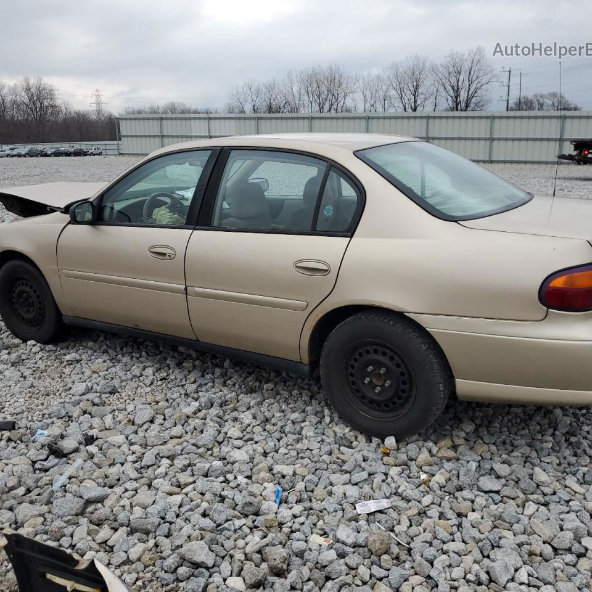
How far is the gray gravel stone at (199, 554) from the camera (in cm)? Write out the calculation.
Edge pixels: (180, 549), (214, 562)
Actual span ≈ 15.2 cm
Apparent span = √((214 − 180)² + (562 − 549)²) = 36 px
Focal length ≈ 610 px
Distance = focal length × actual span ÷ apparent span = 610 × 15.2 ÷ 36 = 257.6 cm
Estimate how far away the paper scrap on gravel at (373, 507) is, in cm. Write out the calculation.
Edge pixels: (355, 508), (392, 503)
Actual span ≈ 17.1 cm
Apparent span = √((392 − 355)² + (508 − 503)²) = 37 px
Distance = focal length × actual span ÷ apparent span = 610 × 17.1 ÷ 37 = 281.9 cm
